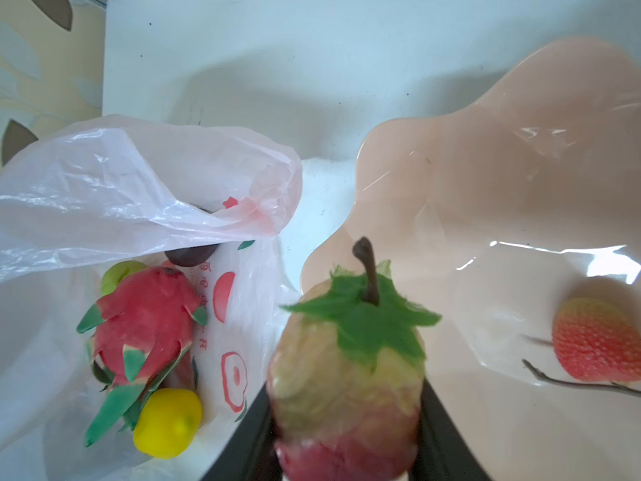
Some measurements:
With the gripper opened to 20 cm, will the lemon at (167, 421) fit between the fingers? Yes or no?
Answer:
Yes.
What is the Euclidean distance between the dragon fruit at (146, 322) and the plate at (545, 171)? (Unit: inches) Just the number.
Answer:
14.5
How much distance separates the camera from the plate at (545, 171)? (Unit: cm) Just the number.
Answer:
16.6
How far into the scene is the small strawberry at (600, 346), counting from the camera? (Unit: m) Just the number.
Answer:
0.144
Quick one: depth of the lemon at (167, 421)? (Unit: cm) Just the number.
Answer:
30.3
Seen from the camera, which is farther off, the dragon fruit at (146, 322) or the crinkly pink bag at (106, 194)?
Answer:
dragon fruit
